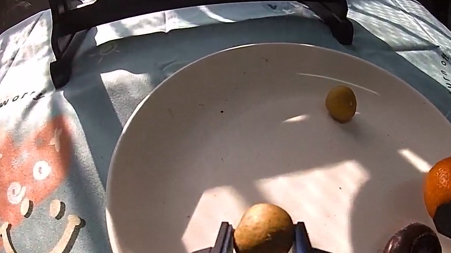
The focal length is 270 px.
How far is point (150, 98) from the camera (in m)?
0.171
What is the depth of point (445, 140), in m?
0.187
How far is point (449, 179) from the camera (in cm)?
11.9
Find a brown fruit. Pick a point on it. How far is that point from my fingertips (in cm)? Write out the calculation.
Where the fingertips would meet: at (260, 230), depth ≈ 13.1 cm
Brown fruit: at (264, 240), depth ≈ 11.0 cm
Forward = object depth − fingertip depth = 11.0 − 13.1 = -2.1 cm
Right of the fingertips ≈ 0.1 cm
Down from the fingertips ≈ -0.1 cm
Total distance = √(forward² + right² + down²) = √((-2.1)² + 0.1² + (-0.1)²) = 2.1 cm
